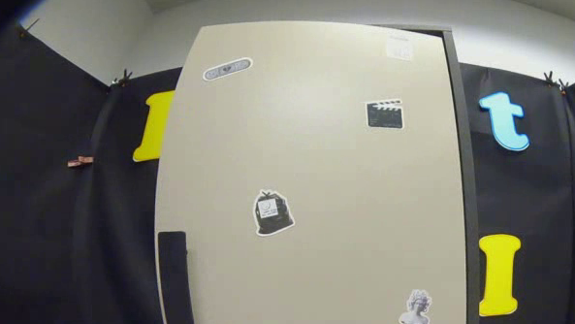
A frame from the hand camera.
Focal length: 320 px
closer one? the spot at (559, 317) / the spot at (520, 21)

the spot at (559, 317)

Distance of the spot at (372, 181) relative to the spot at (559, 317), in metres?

approximately 1.23 m

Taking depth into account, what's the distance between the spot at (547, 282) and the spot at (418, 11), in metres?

approximately 1.58 m

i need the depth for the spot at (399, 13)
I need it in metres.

approximately 1.31 m

